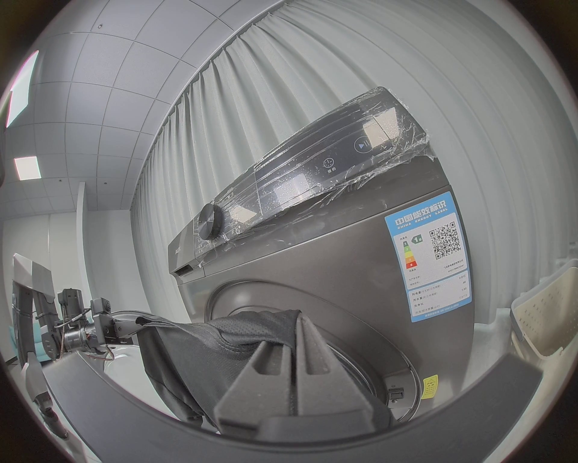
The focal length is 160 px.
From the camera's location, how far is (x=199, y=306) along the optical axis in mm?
332

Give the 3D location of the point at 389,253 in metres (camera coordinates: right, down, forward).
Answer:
(0.092, 0.021, 0.129)

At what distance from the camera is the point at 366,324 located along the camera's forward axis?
0.485ft

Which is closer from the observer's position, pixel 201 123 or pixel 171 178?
pixel 201 123

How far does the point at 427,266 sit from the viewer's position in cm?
11.2

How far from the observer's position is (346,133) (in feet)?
0.440

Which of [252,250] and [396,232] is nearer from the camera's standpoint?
[396,232]

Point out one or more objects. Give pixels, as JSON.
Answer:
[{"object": "garment", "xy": [198, 356]}]

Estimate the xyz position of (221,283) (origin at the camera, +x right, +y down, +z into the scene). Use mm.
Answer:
(-123, 95, 260)

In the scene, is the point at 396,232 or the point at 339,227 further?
the point at 339,227

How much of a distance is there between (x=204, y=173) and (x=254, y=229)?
113.2cm

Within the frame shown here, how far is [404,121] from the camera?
103mm

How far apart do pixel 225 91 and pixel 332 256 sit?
1.550 meters

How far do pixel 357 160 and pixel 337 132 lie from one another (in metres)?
0.040

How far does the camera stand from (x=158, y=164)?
169.6 cm

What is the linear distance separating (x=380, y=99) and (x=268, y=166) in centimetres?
14.8

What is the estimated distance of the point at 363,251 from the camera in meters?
0.142

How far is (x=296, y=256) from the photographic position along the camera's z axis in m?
0.177
